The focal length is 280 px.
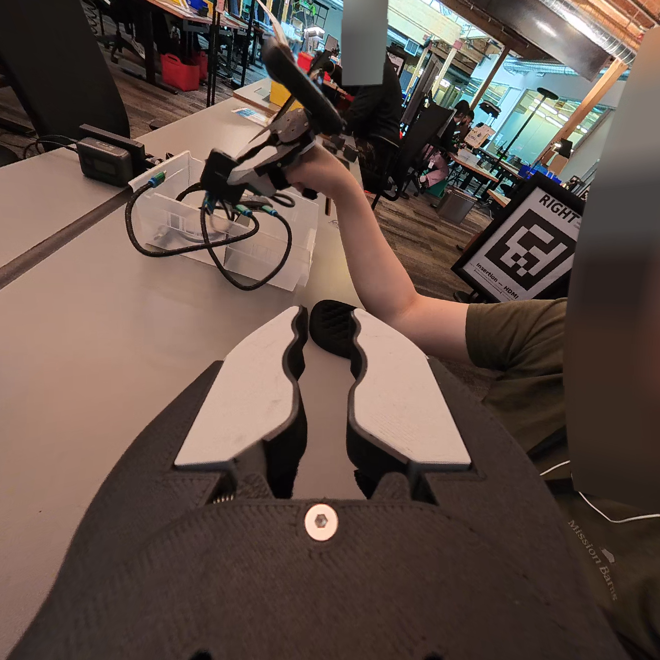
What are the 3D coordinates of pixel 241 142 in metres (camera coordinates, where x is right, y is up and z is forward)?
(-0.347, 0.737, 1.089)

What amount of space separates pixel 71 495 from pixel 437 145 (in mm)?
4732

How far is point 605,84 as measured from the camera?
4.607 metres

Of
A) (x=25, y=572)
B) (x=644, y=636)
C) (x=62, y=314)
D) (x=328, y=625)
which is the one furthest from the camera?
(x=62, y=314)

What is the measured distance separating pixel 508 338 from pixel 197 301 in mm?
483

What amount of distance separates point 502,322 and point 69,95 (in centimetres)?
115.2

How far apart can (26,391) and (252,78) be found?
6.386 metres

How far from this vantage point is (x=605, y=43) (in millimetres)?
4248

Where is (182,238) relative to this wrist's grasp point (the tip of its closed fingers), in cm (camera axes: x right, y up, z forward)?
(-24.8, 14.5, 32.4)

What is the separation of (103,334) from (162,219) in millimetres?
204

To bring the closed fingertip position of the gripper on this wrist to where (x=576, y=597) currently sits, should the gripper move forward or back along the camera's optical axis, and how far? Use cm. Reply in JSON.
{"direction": "back", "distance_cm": 9.9}

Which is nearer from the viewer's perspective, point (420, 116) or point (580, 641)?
point (580, 641)

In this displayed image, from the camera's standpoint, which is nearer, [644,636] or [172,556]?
[172,556]

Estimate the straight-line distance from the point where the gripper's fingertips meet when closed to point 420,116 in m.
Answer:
2.361

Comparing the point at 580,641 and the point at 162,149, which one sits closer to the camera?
the point at 580,641

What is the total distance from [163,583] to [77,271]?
0.493 meters

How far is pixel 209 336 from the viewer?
1.310 ft

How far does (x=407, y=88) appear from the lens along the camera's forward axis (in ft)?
15.566

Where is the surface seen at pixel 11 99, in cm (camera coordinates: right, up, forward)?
(-216.7, 156.9, 188.2)

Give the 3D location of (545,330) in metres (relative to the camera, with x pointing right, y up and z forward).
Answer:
(0.304, -0.001, 0.391)

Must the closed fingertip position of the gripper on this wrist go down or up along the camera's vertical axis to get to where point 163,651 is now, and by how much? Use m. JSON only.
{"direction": "down", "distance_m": 0.052}

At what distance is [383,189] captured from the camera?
2.131m

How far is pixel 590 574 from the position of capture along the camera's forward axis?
0.913 ft

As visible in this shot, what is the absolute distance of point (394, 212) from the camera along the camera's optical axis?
3454 mm

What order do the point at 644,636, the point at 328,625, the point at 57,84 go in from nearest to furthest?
the point at 328,625 → the point at 644,636 → the point at 57,84

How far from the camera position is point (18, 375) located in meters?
0.281

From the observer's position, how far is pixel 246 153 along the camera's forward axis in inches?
16.17
